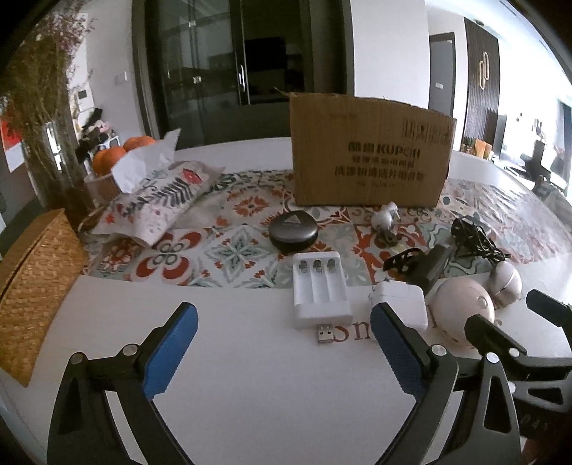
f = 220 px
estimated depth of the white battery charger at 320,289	19.1 cm.
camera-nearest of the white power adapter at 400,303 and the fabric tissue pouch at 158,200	The white power adapter.
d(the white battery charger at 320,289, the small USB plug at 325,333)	4.3 cm.
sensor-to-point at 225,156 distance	53.2 cm.
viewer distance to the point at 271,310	18.4 cm.
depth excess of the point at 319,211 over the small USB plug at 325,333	13.5 cm.
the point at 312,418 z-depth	11.3 cm.
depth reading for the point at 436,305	15.6 cm.
